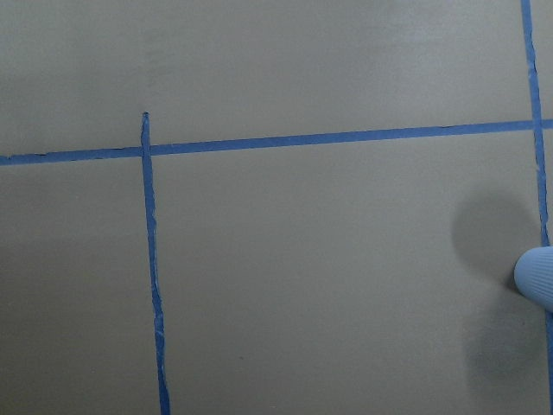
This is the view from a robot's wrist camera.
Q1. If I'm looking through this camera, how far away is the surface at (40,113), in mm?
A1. 399 mm

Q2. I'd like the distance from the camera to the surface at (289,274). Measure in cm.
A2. 41 cm

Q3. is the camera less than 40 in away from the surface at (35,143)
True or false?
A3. true

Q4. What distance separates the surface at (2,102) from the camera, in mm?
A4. 398 mm

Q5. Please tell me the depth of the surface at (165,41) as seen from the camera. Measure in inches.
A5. 16 in

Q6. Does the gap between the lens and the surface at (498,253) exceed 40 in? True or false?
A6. false

